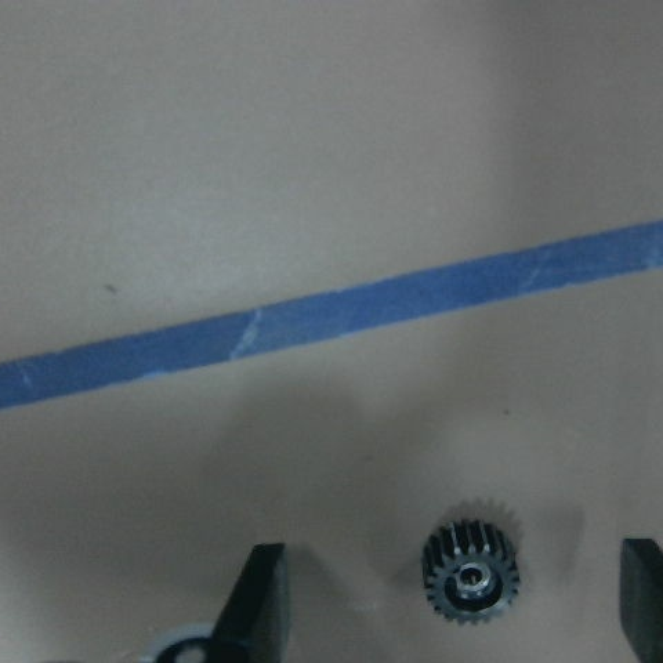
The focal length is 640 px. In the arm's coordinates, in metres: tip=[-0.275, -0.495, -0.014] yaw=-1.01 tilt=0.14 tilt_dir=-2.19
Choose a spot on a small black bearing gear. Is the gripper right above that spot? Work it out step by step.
Small black bearing gear: at (470, 567)
Going straight down, the gripper lands at: (451, 563)
Offset right in the image ≈ 0.003 m
Offset up in the image ≈ 0.006 m
Image right, in the arm's axes = (cos(yaw), sin(yaw)) = (cos(-1.01), sin(-1.01)) = (0.532, -0.847)
Image up, in the arm's axes = (-sin(yaw), cos(yaw)) = (0.847, 0.532)
Move = offset right × image right + offset up × image up = 0.003 × (0.532, -0.847) + 0.006 × (0.847, 0.532) = (0.007, 0.001) m
Goal = tip + move = (-0.275, -0.495) + (0.007, 0.001) = (-0.268, -0.494) m
Distance to move = √(0.007² + 0.001²) = 0.007 m
Lined up (within 0.02 m)? 0.007 < 0.02, so yes
